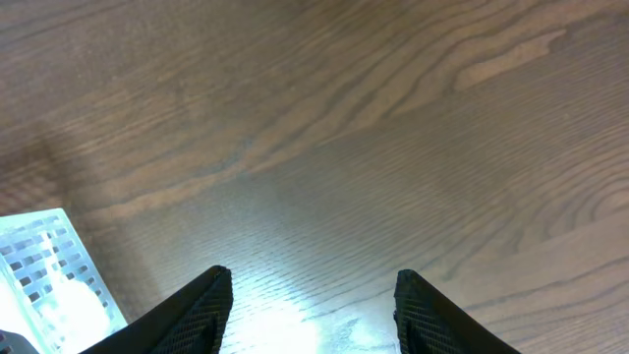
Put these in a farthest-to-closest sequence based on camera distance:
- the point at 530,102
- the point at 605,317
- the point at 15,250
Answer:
1. the point at 605,317
2. the point at 530,102
3. the point at 15,250

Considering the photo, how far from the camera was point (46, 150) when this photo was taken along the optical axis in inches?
12.09

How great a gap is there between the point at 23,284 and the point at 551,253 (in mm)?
476

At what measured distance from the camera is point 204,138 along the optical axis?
1.019ft

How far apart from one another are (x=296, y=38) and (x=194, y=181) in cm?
17.0

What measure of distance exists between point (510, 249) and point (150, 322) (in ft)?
1.183

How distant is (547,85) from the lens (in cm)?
31.5

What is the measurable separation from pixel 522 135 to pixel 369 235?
185 mm

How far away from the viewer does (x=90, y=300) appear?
0.971 feet

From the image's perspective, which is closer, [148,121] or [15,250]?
[15,250]

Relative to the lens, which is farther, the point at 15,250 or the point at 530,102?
the point at 530,102

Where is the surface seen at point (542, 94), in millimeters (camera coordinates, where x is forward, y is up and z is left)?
(316, 81, -230)

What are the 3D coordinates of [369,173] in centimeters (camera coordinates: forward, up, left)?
(31.8, 0.2, -5.7)

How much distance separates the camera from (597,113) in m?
0.319

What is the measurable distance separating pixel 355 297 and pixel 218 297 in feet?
0.865

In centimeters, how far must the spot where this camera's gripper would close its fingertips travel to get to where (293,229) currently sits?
22.7

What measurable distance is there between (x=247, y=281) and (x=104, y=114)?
0.215 meters

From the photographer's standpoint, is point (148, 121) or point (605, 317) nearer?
point (148, 121)

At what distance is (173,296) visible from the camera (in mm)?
73

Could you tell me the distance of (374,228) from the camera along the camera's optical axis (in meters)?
0.323

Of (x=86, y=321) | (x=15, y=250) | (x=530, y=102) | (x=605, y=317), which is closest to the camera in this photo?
(x=15, y=250)

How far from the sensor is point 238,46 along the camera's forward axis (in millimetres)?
304

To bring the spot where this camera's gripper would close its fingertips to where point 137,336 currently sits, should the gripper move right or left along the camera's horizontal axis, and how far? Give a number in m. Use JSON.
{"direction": "left", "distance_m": 0.031}

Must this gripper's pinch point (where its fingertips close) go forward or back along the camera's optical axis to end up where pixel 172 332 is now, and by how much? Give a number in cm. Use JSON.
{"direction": "back", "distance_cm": 3.2}

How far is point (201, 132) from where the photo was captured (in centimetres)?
31.0

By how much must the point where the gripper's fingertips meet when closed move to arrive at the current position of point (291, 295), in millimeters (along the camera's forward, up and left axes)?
(231, -88, 20)

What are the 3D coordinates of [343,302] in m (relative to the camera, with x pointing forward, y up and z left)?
(0.328, -0.131, -0.033)
